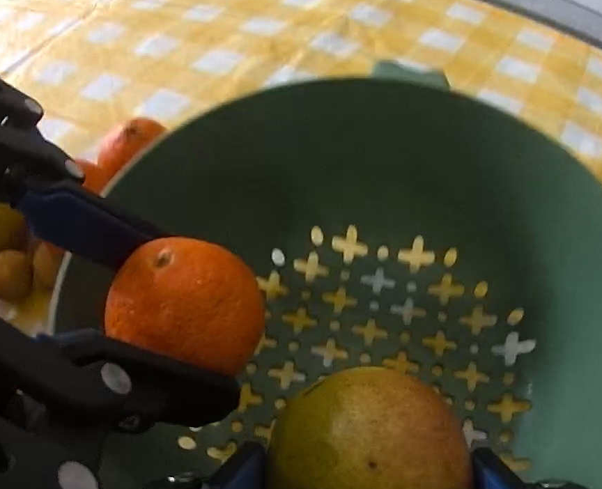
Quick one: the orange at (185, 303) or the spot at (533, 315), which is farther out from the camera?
the spot at (533, 315)
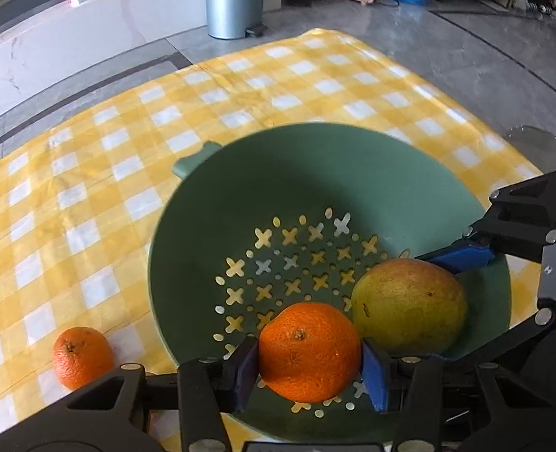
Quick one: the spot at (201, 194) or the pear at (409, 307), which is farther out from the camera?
the spot at (201, 194)
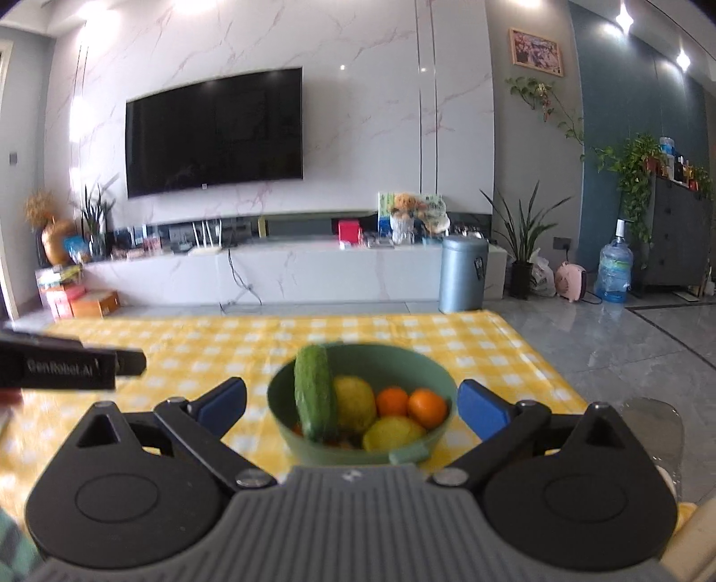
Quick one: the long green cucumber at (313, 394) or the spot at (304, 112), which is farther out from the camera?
the spot at (304, 112)
